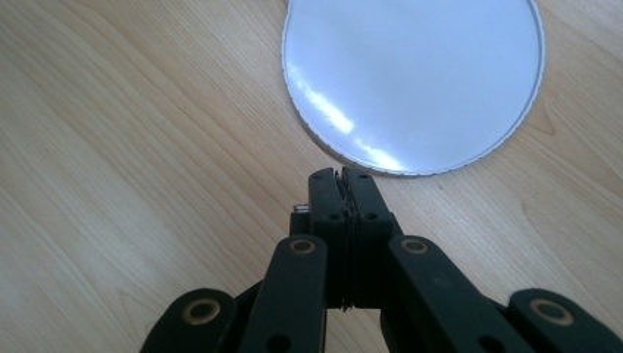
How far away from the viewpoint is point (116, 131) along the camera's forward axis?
0.23 m

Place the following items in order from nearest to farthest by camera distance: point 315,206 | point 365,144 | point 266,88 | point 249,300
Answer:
point 249,300 → point 315,206 → point 365,144 → point 266,88

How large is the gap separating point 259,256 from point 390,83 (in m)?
0.14

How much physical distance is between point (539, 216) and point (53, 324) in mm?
337

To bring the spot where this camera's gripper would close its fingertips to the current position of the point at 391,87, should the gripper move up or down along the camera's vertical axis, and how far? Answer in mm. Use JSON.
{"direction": "up", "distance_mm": 67}

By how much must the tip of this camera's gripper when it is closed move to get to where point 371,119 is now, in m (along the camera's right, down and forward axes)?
(0.030, -0.045, 0.093)

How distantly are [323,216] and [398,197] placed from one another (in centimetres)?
14.0

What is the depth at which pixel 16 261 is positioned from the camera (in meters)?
0.23

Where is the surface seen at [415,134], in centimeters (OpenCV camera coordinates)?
(6.7, -2.7, 20.3)

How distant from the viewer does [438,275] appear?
0.203 feet

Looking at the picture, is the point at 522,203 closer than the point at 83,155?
Yes

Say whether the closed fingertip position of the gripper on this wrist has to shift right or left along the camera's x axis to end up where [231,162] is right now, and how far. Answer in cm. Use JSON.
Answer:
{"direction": "left", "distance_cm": 6.4}

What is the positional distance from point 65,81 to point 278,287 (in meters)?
0.26

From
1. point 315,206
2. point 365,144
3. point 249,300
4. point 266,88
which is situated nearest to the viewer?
point 249,300

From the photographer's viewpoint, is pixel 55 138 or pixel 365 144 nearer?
pixel 365 144

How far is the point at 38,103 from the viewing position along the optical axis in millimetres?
234

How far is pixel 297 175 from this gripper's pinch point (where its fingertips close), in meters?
0.11

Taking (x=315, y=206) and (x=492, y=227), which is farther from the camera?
(x=492, y=227)

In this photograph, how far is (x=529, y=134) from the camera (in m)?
0.21

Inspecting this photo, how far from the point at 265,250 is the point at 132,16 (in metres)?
0.20

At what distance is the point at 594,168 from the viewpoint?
20.7cm

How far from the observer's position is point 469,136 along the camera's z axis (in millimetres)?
201

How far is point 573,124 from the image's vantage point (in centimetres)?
21.0

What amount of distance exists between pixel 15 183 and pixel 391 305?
0.925ft

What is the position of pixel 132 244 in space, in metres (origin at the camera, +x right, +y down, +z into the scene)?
(-0.123, 0.047, 0.221)

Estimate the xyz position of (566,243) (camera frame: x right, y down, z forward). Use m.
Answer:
(0.165, 0.043, 0.204)

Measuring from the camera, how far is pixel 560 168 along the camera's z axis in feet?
0.68
